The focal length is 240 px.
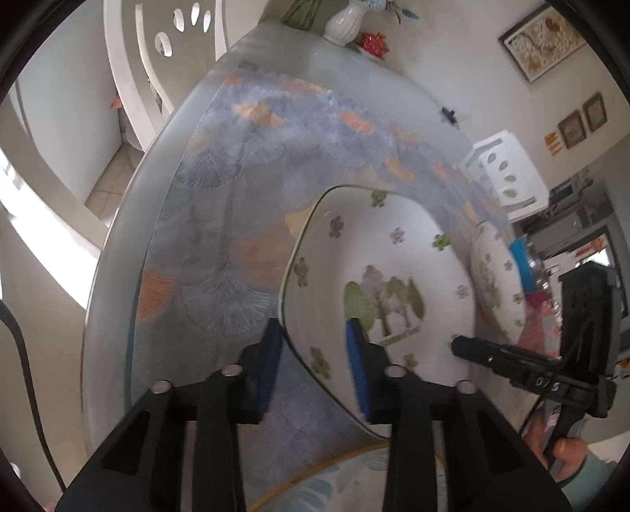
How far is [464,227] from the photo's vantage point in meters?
0.321

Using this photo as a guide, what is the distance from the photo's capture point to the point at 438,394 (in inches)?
2.61

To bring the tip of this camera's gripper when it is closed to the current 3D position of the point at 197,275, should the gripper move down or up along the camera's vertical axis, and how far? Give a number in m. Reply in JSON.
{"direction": "up", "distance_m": 0.027}

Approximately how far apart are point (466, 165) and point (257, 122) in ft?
1.725

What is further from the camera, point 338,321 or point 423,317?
point 423,317

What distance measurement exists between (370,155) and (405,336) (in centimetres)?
20.9

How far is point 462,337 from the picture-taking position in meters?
0.170

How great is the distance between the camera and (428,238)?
209 mm

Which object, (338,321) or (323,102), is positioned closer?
(338,321)

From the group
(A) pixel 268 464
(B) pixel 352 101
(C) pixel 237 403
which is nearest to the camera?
(C) pixel 237 403

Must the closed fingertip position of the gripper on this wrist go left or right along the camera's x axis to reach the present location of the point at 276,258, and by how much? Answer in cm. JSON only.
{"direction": "left", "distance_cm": 2.4}

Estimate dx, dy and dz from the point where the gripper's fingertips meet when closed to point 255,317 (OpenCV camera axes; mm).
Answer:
(-35, -2, 12)

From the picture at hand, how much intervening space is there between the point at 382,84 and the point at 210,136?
0.491 meters

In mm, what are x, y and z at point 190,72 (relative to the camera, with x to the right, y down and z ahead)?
(-202, -317, 269)

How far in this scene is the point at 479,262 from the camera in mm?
293

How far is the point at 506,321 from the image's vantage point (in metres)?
0.280

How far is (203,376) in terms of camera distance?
0.381ft

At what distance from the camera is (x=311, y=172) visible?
209mm

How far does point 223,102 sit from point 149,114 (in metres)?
0.103

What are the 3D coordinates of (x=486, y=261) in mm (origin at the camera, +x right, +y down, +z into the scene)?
(279, -2, 315)

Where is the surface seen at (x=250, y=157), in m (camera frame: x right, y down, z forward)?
(-0.052, -0.088, 0.185)

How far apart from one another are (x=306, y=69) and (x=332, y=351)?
0.420m

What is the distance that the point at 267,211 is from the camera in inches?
6.83

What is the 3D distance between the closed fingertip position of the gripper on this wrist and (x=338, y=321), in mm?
33

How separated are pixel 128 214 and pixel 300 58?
41.5 cm

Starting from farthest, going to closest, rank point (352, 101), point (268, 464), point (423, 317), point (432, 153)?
point (432, 153), point (352, 101), point (423, 317), point (268, 464)
